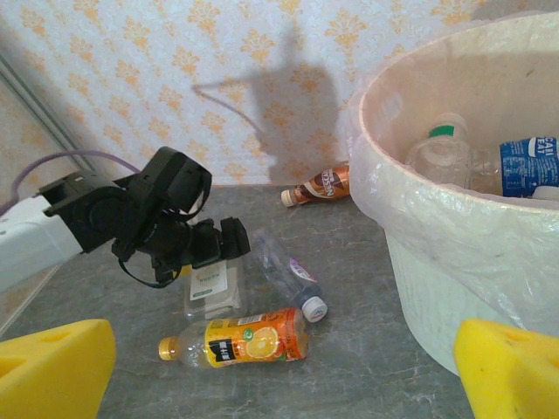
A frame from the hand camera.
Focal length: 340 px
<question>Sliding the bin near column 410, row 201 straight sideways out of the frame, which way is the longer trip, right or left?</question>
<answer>Left.</answer>
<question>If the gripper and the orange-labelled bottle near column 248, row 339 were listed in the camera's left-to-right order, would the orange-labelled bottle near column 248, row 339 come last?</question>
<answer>No.</answer>
